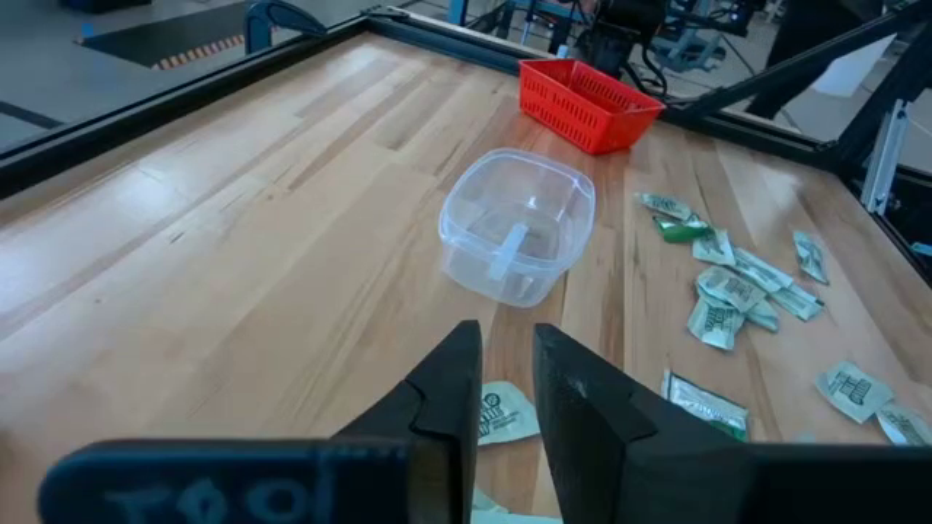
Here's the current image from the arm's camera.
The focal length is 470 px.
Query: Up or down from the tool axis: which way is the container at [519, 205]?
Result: Down
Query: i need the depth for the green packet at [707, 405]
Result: 28.3 centimeters
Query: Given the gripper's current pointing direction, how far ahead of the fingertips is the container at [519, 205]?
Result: 31.4 centimeters
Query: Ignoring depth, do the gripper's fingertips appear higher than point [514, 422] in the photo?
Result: Yes
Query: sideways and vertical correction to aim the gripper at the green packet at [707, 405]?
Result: 13.3 centimeters to the right, then 12.1 centimeters down
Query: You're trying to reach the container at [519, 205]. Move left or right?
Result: Right
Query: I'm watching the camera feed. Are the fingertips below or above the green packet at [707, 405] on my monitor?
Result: Above
